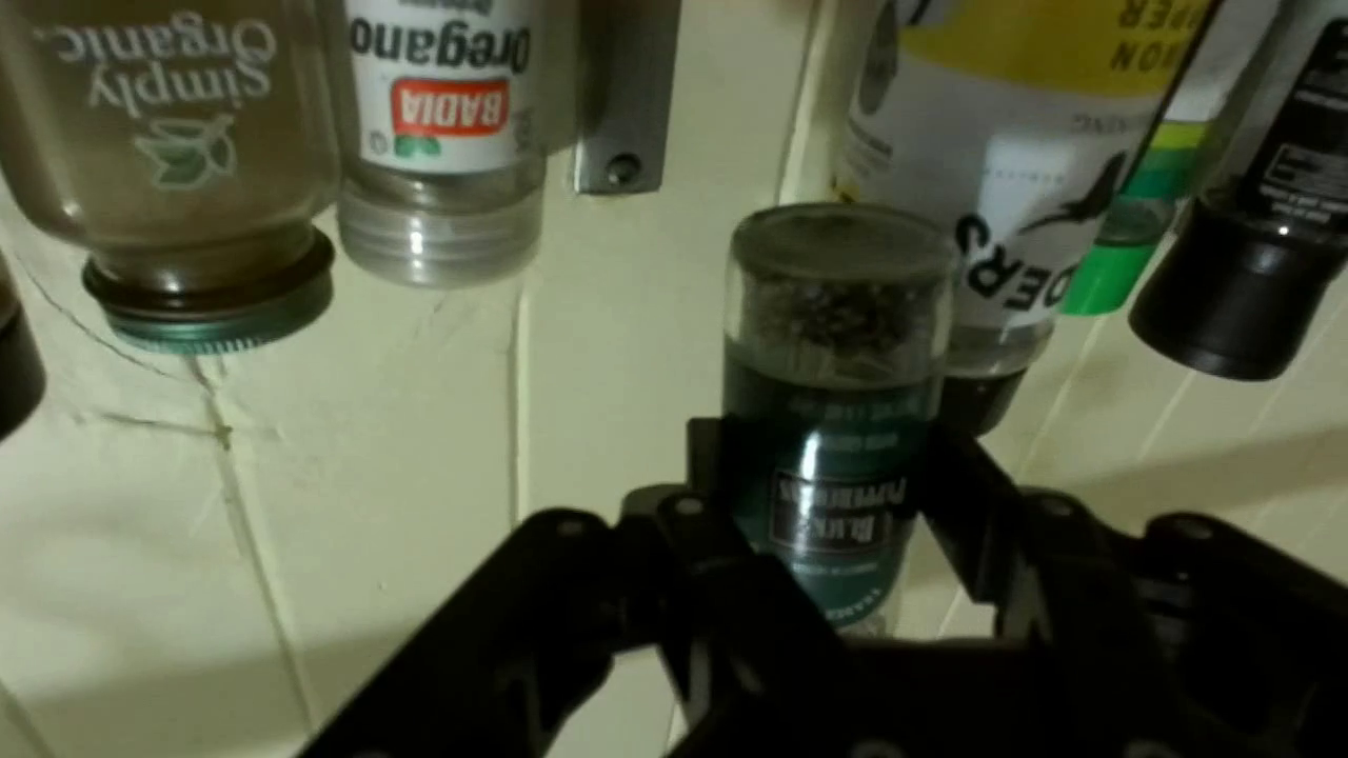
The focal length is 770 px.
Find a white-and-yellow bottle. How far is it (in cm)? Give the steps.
Location: (978, 158)
Endpoints: (854, 94), (1102, 221)
Size in pixels = sqrt((1102 - 854)**2 + (221 - 94)**2) = 279 px
True size ~ 6.3 cm
Depth = focal length * true size / size in pixels = 770 * 6.3 / 279 = 17.4 cm
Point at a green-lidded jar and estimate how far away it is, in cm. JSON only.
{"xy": [169, 158], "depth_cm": 12.2}
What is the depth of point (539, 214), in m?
0.17
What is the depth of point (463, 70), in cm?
13.8
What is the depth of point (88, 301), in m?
0.19
